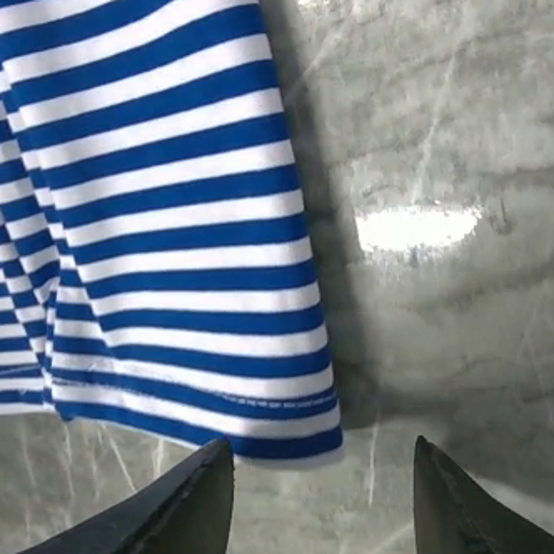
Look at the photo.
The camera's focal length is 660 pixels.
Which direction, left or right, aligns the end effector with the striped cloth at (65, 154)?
To center on the striped cloth, the arm must translate left.

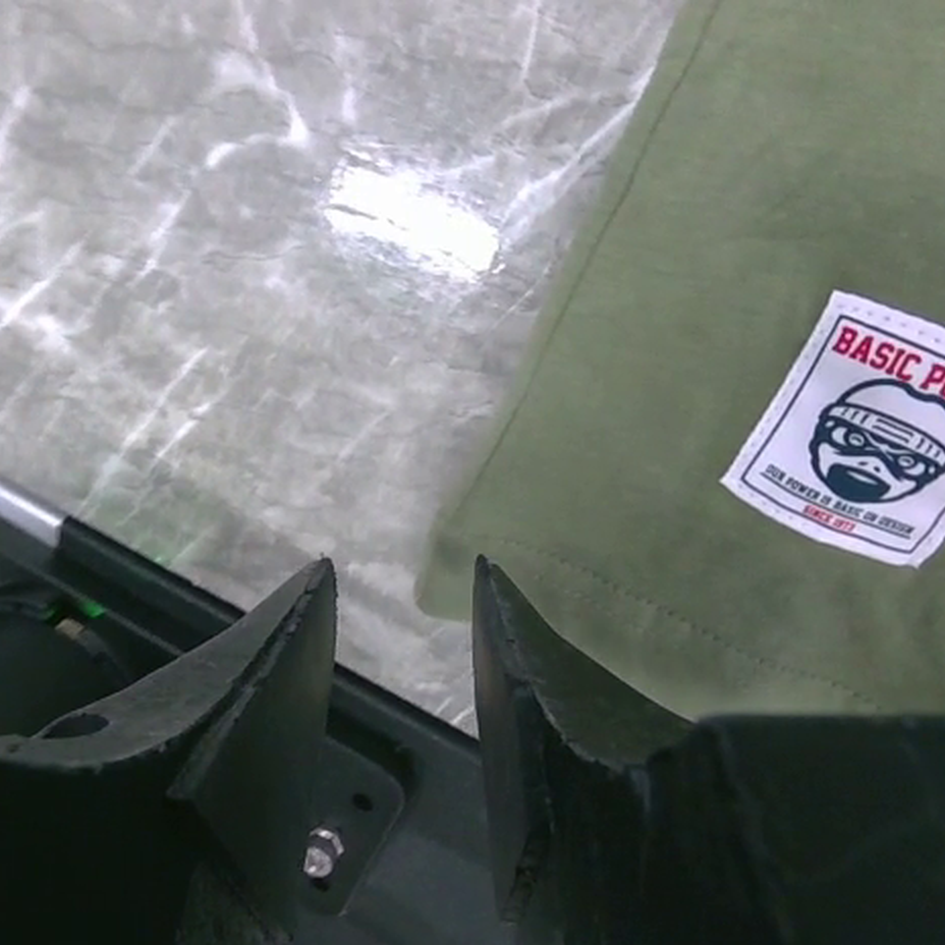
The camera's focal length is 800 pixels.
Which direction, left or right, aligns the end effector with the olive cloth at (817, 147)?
To center on the olive cloth, the arm must translate right.

